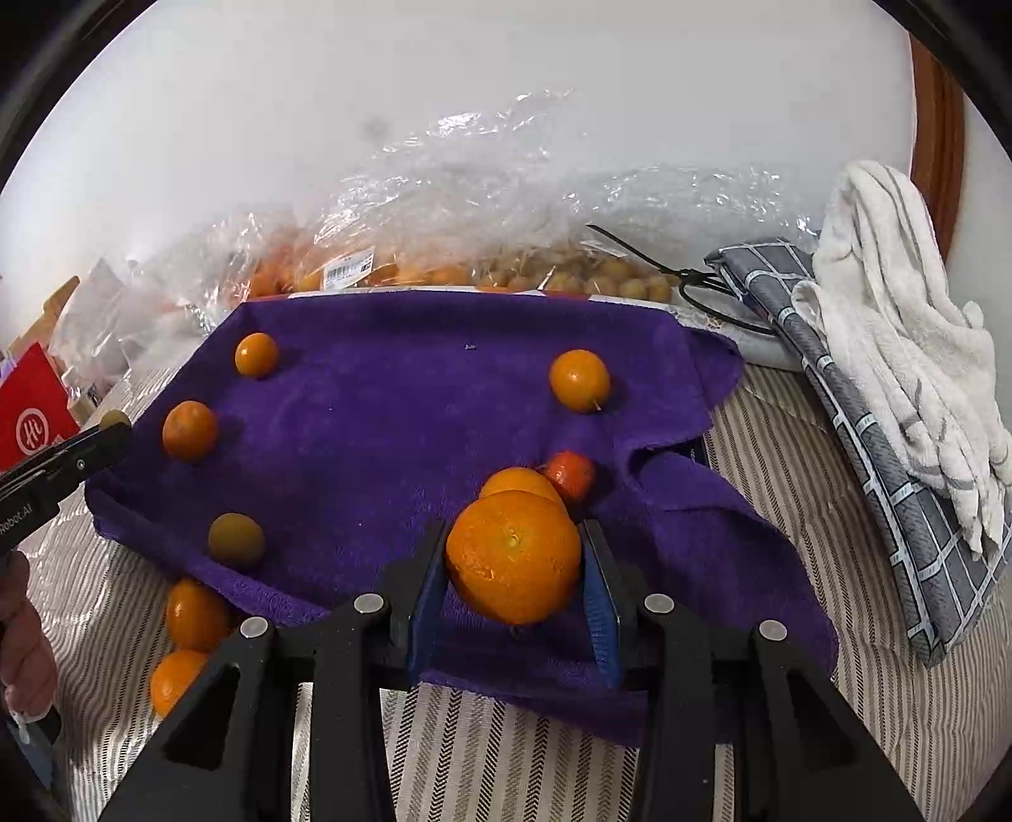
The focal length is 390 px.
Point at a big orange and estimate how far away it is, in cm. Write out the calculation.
Position in the image: (514, 543)
Edge pixels: (446, 557), (580, 557)
Apparent span = 580 - 446 = 134 px
Actual span ≈ 3.6 cm
Distance from the camera = focal length · actual span / apparent span = 390 · 3.6 / 134 = 10.5 cm
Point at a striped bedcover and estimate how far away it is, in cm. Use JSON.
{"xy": [468, 757], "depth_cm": 9.8}
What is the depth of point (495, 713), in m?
0.110
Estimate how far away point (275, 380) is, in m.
0.237
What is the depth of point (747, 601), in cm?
9.7
